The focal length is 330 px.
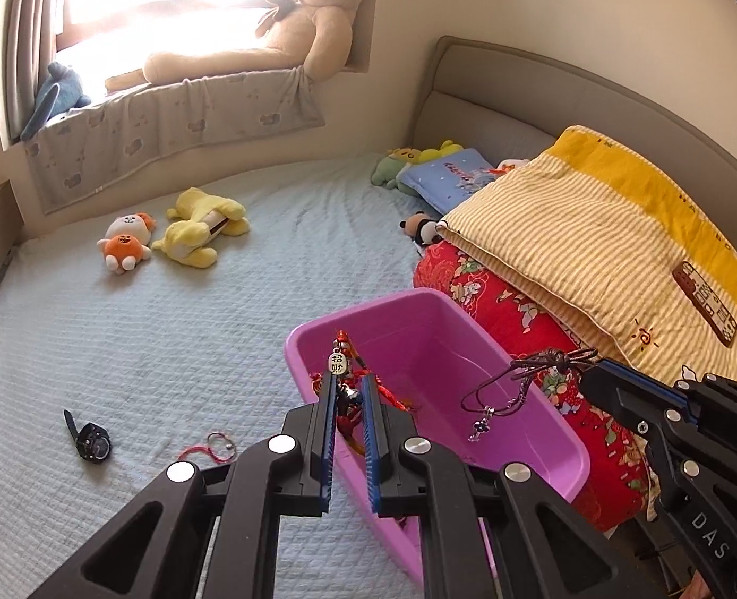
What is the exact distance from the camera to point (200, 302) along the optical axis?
63.4 centimetres

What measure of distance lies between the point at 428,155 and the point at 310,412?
1157 mm

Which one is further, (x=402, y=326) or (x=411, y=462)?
(x=402, y=326)

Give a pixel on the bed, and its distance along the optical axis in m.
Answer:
[163, 343], 0.544 m

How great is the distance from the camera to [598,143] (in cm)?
52.4

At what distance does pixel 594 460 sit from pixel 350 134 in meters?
1.384

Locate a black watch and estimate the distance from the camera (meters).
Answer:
[91,438], 0.335 meters

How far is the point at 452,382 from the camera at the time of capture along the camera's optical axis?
0.492 m

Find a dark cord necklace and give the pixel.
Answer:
(514, 385)

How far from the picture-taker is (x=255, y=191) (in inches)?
39.95

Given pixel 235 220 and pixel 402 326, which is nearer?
pixel 402 326

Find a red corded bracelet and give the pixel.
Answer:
[345, 369]

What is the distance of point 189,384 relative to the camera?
19.44 inches

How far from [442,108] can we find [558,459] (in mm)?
1353

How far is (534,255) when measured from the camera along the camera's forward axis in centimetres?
42.5

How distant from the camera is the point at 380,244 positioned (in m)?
0.875

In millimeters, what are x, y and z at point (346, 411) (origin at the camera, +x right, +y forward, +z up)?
(-8, 113, -40)

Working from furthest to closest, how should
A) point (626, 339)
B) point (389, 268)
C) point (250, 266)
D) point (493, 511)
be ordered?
point (389, 268) > point (250, 266) > point (626, 339) > point (493, 511)

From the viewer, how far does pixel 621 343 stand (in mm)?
302

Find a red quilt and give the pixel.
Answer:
(518,316)

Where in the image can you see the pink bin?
[534,422]

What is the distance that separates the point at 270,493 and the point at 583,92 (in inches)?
47.36

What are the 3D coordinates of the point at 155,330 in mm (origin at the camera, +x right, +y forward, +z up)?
(-431, 559, -64)
